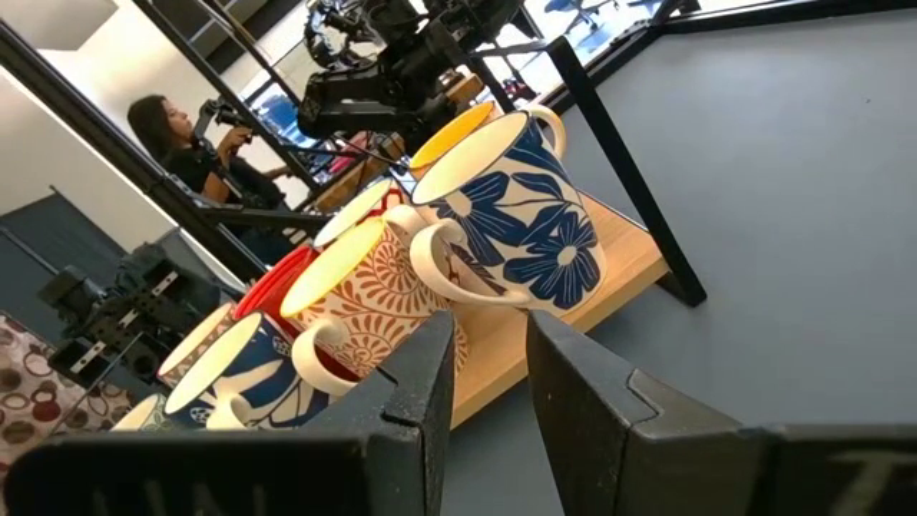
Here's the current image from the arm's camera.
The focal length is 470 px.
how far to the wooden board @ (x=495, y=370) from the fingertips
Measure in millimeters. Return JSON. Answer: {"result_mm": 181}
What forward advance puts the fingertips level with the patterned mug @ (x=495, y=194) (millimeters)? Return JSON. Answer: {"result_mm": 138}
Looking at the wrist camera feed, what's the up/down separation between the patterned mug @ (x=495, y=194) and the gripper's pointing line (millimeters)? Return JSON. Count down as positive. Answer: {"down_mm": -3}
